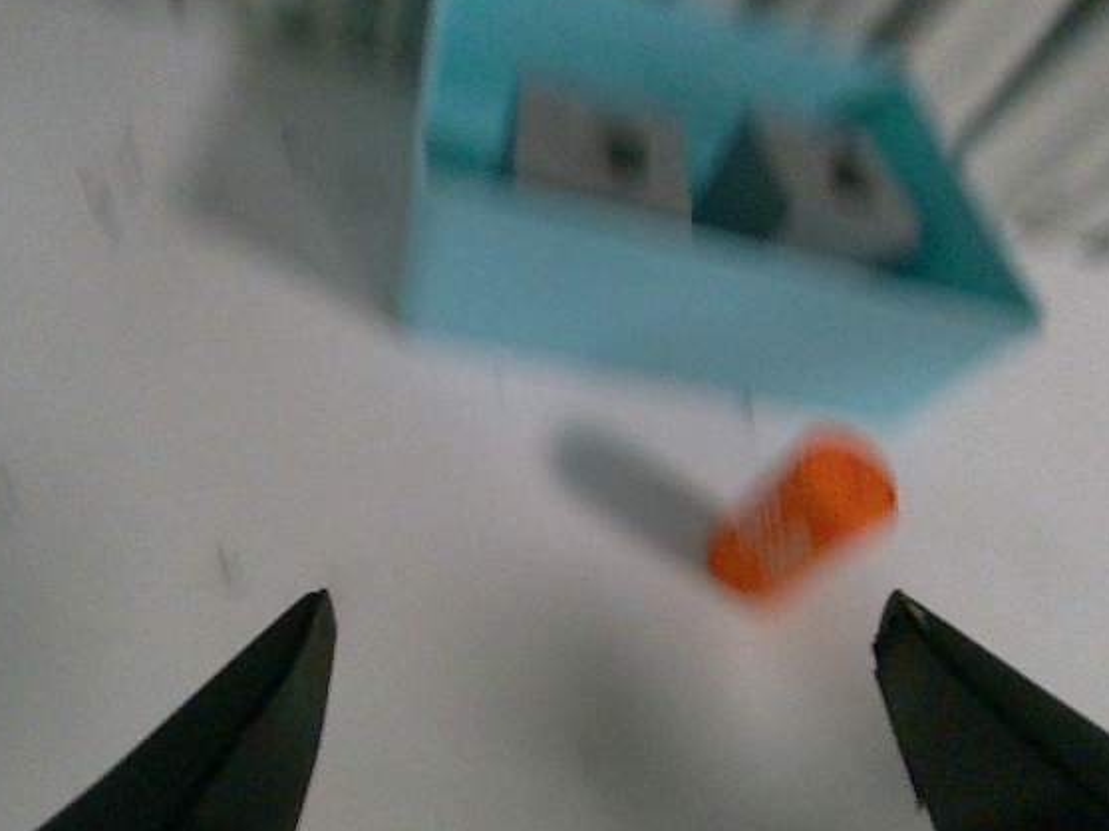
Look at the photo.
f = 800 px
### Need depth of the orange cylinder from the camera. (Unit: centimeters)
32.5 cm

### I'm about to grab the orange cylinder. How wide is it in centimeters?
4.1 cm

